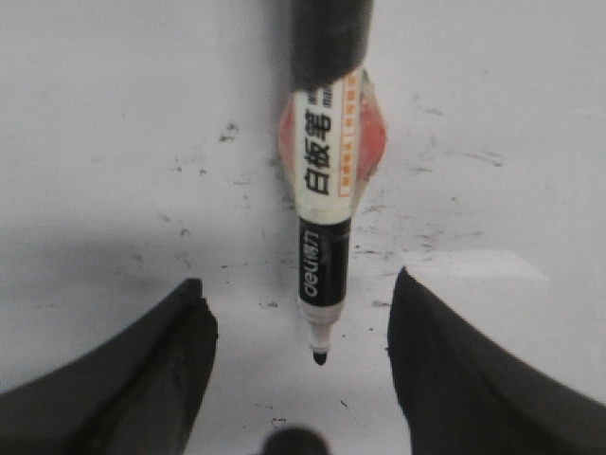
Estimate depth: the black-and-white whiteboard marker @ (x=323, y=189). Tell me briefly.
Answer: About 11.6 cm.
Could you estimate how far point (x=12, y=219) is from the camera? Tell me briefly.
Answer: Close to 15.6 cm.
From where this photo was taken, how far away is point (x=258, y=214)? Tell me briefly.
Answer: Depth: 15.2 cm.
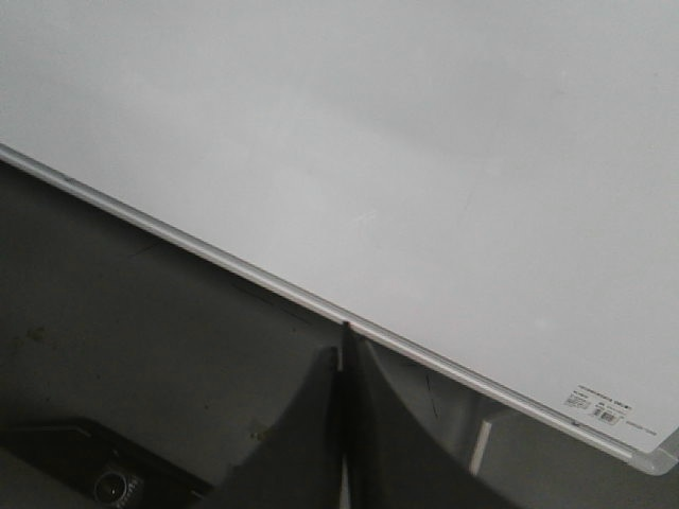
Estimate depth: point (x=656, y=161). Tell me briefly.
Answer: About 33.3 cm.
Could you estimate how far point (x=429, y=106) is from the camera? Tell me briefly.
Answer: Close to 36.1 cm.
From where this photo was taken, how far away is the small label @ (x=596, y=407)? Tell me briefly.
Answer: Depth: 43.9 cm.
